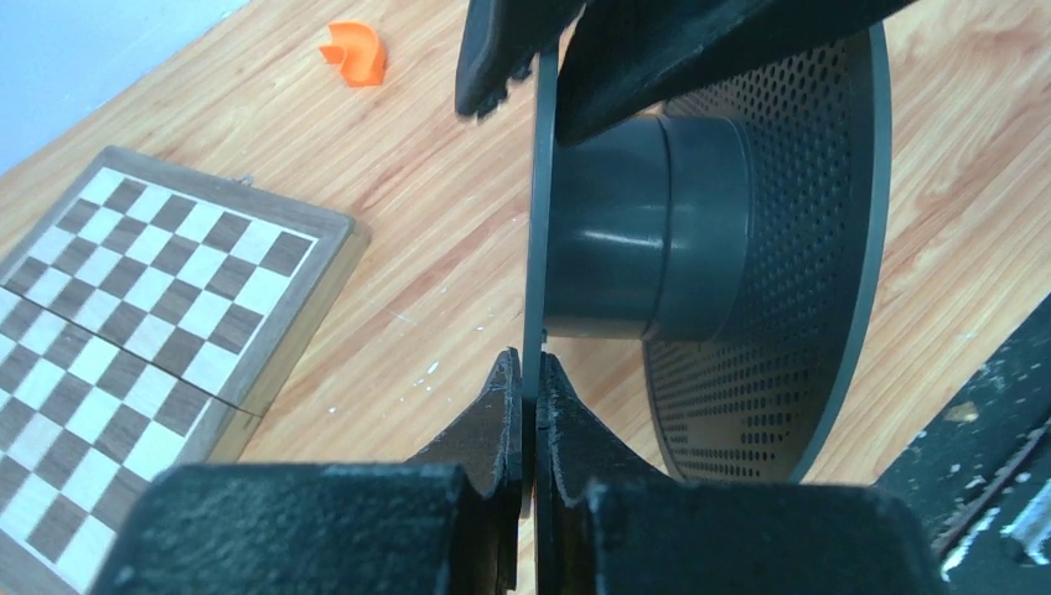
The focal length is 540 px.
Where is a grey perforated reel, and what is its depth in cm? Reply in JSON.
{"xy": [713, 228], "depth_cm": 15.6}
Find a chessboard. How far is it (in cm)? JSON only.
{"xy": [172, 278], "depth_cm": 38.2}
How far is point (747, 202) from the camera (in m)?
0.15
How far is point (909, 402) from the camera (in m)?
0.27
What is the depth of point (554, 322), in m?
0.17
